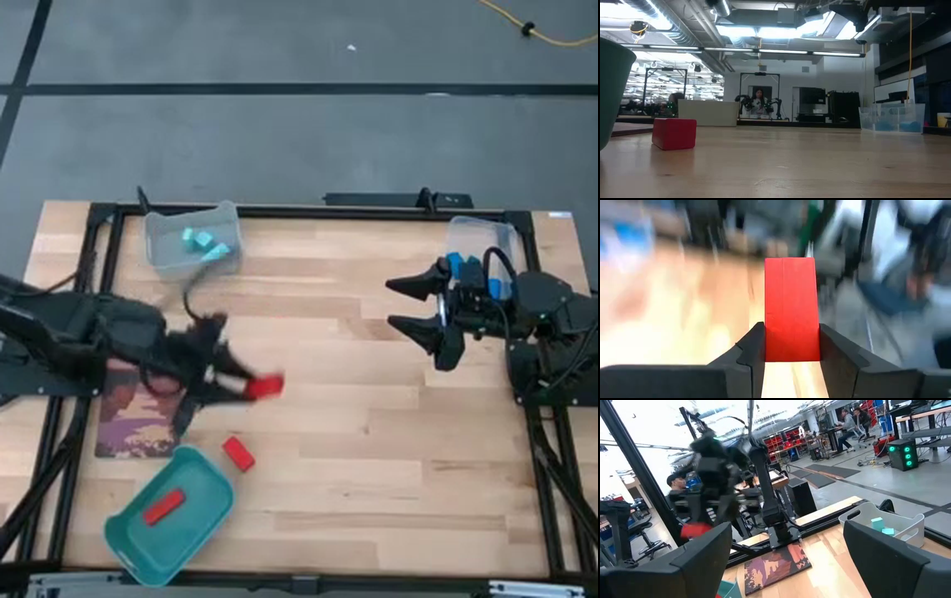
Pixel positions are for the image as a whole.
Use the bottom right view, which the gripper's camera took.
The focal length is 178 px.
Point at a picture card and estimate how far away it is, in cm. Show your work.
Pixel: (775, 566)
Endpoints: (744, 579), (804, 552)
Size in pixels = sqrt((804 - 744)^2 + (579 - 552)^2) = 66 px
Actual size: about 21.7 cm
Distance from the camera = focal length * actual size / size in pixels = 178 * 21.7 / 66 = 58.5 cm
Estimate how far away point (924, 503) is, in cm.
204.7
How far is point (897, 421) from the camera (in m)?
3.458
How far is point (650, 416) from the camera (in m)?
3.754
